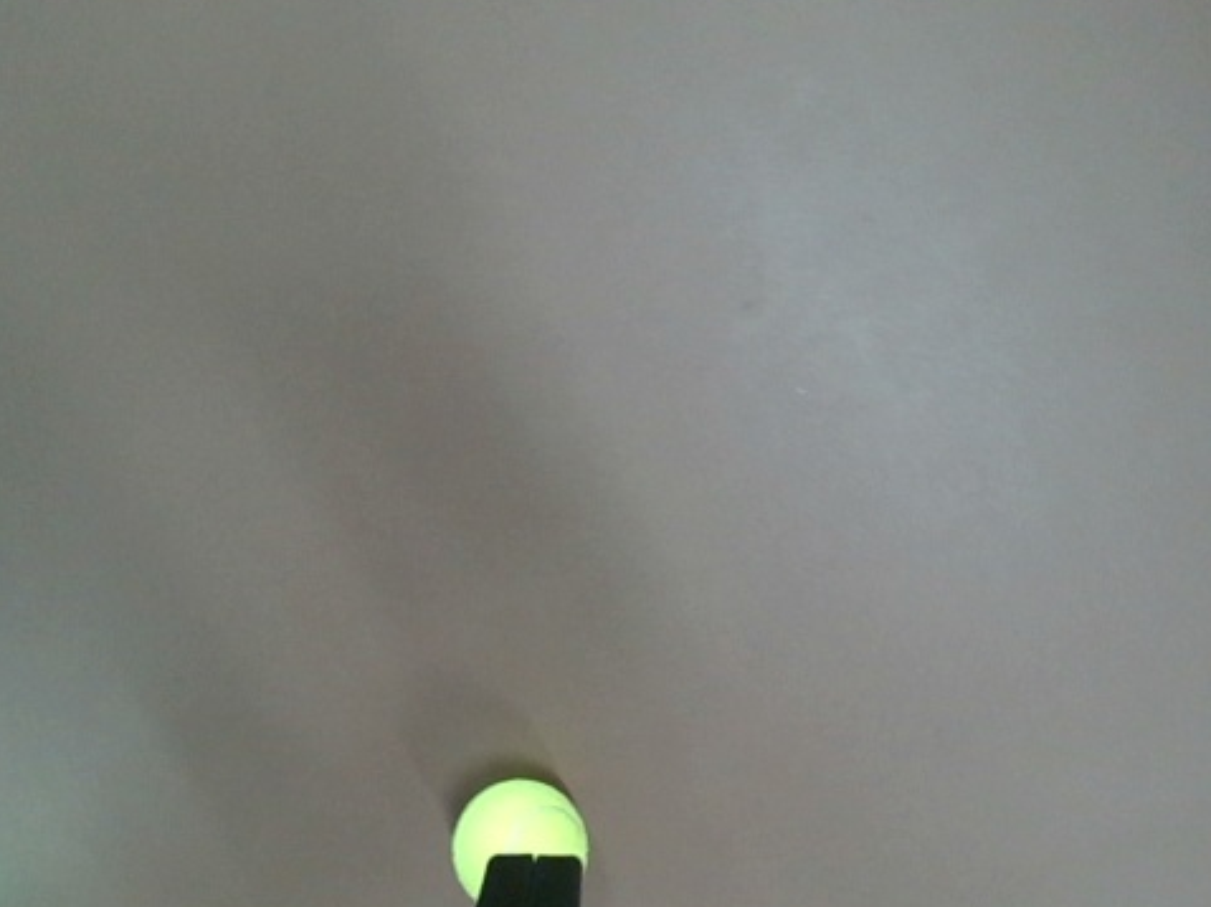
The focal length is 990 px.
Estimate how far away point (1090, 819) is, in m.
0.492
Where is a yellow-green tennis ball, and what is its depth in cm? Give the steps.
Location: (520, 814)
Endpoints: (452, 851), (577, 811)
Span in pixels = √((577 − 452)² + (851 − 811)²) = 131 px
True span ≈ 6.5 cm
Distance from the camera = focal length × true span ÷ span in pixels = 990 × 6.5 ÷ 131 = 49.1 cm
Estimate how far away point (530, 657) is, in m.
0.487
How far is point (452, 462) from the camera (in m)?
0.467
